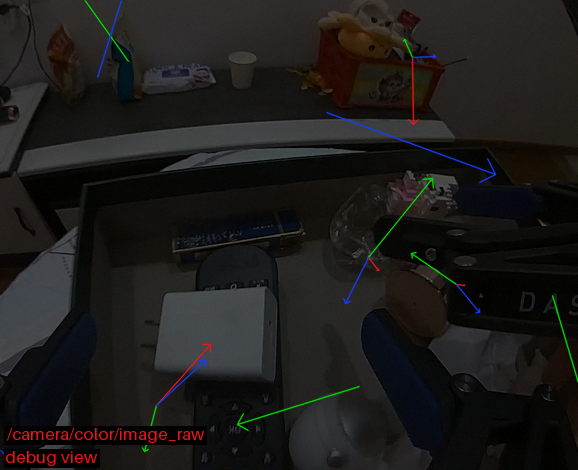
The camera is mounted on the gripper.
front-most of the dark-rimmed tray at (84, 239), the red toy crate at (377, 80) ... dark-rimmed tray
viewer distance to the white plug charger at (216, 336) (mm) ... 136
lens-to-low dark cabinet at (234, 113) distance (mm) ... 790
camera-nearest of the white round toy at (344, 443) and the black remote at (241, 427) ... white round toy
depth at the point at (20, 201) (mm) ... 641
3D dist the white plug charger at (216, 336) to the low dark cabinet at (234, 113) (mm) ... 745
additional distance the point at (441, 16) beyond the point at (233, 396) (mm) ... 773
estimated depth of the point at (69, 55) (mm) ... 648
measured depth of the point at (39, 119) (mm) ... 688
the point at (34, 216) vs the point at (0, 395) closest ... point at (0, 395)
